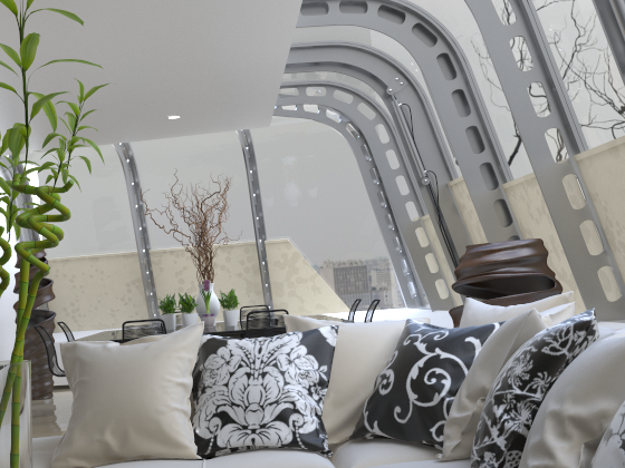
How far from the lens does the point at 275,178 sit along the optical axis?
12.4 m

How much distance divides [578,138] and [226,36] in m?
2.60

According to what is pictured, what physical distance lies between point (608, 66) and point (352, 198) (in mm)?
7176

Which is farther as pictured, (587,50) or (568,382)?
(587,50)

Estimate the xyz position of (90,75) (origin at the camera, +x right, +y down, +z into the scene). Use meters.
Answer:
(-1.77, -1.27, 7.91)

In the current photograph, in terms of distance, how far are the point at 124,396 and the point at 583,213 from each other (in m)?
3.44

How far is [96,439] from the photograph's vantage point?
352 centimetres

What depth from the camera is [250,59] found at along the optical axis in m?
7.85

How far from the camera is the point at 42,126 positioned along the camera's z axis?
32.6ft

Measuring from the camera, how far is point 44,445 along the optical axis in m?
4.11

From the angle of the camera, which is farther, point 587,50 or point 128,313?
point 128,313

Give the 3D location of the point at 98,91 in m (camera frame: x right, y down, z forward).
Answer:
(-1.85, -1.23, 8.54)

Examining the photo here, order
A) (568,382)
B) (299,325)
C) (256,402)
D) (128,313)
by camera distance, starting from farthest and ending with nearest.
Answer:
1. (128,313)
2. (299,325)
3. (256,402)
4. (568,382)

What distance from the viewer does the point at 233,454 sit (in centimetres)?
353

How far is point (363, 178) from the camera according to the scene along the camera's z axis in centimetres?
1204

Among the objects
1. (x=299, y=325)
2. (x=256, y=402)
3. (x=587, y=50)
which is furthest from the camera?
(x=587, y=50)

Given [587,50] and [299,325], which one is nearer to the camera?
[299,325]

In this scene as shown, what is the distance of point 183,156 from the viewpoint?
1249cm

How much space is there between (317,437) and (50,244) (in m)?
1.62

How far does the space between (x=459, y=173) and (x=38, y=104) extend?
22.3 ft

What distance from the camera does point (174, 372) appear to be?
3.64 meters

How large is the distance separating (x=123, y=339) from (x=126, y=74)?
2.14 metres

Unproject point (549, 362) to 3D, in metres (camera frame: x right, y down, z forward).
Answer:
(0.62, 0.34, 2.60)
